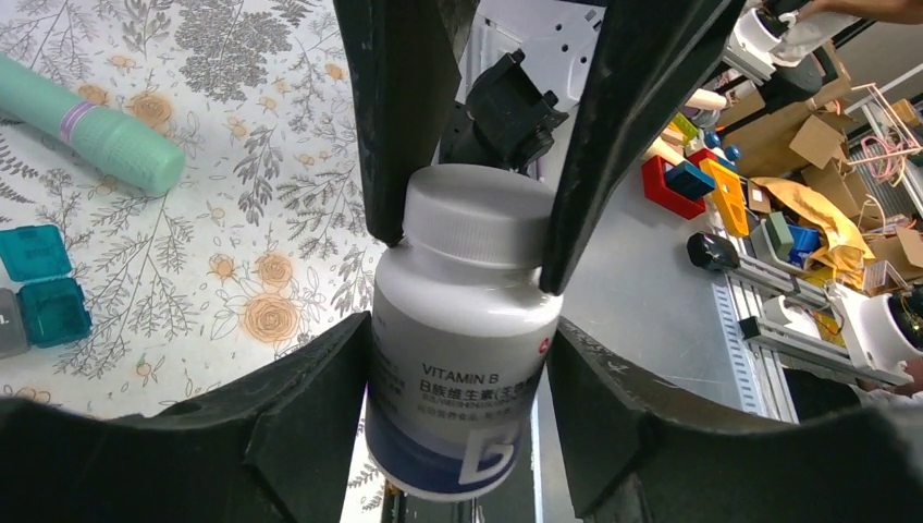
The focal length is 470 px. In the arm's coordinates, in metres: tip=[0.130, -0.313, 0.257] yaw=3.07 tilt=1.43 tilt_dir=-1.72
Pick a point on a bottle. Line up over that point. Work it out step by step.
Bottle: pixel (457, 360)
Going straight down, the gripper lands at: (456, 325)
Gap right in the image ≈ -0.016 m
Gap up in the image ≈ -0.024 m
Image right, in the arm's axes = (cos(yaw), sin(yaw)) = (cos(3.07), sin(3.07)) = (-0.997, 0.072)
Image up, in the arm's axes = (-sin(yaw), cos(yaw)) = (-0.072, -0.997)
Move = gap right · image right + gap up · image up = -0.016 · (-0.997, 0.072) + (-0.024) · (-0.072, -0.997) = (0.018, 0.023) m
New position = tip + move = (0.130, -0.313) + (0.018, 0.023) = (0.148, -0.290) m
Distance to move = √(0.018² + 0.023²) = 0.029 m
Lined up before moving (within 0.02 m)? 0.029 ≥ 0.02, so no
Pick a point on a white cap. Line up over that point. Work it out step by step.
White cap: pixel (477, 213)
Going straight down, the gripper lands at: (456, 325)
Gap right in the image ≈ -0.024 m (measured in the arm's xy plane; from this camera angle, the point appears right of the landing spot)
Gap up in the image ≈ -0.002 m
Image right, in the arm's axes = (cos(yaw), sin(yaw)) = (cos(3.07), sin(3.07)) = (-0.997, 0.072)
Image up, in the arm's axes = (-sin(yaw), cos(yaw)) = (-0.072, -0.997)
Move = gap right · image right + gap up · image up = -0.024 · (-0.997, 0.072) + (-0.002) · (-0.072, -0.997) = (0.024, 0.000) m
New position = tip + move = (0.130, -0.313) + (0.024, 0.000) = (0.154, -0.313) m
Distance to move = √(0.024² + 0.000²) = 0.024 m
Lined up before moving (within 0.02 m)? 0.024 ≥ 0.02, so no
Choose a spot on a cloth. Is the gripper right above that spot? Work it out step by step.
Cloth: pixel (272, 218)
Going straight down, the gripper lands at: (456, 325)
Gap right in the image ≈ -0.057 m
Gap up in the image ≈ 0.180 m
Image right, in the arm's axes = (cos(yaw), sin(yaw)) = (cos(3.07), sin(3.07)) = (-0.997, 0.072)
Image up, in the arm's axes = (-sin(yaw), cos(yaw)) = (-0.072, -0.997)
Move = gap right · image right + gap up · image up = -0.057 · (-0.997, 0.072) + 0.180 · (-0.072, -0.997) = (0.044, -0.184) m
New position = tip + move = (0.130, -0.313) + (0.044, -0.184) = (0.174, -0.497) m
Distance to move = √(0.044² + (-0.184)²) = 0.189 m
Lined up (within 0.02 m)? 0.189 ≥ 0.02, so no
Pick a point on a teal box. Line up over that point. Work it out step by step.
Teal box: pixel (41, 286)
Going straight down, the gripper lands at: (456, 325)
Gap right in the image ≈ -0.174 m
Gap up in the image ≈ 0.074 m
Image right, in the arm's axes = (cos(yaw), sin(yaw)) = (cos(3.07), sin(3.07)) = (-0.997, 0.072)
Image up, in the arm's axes = (-sin(yaw), cos(yaw)) = (-0.072, -0.997)
Move = gap right · image right + gap up · image up = -0.174 · (-0.997, 0.072) + 0.074 · (-0.072, -0.997) = (0.168, -0.086) m
New position = tip + move = (0.130, -0.313) + (0.168, -0.086) = (0.298, -0.399) m
Distance to move = √(0.168² + (-0.086)²) = 0.189 m
Lined up before moving (within 0.02 m)? 0.189 ≥ 0.02, so no
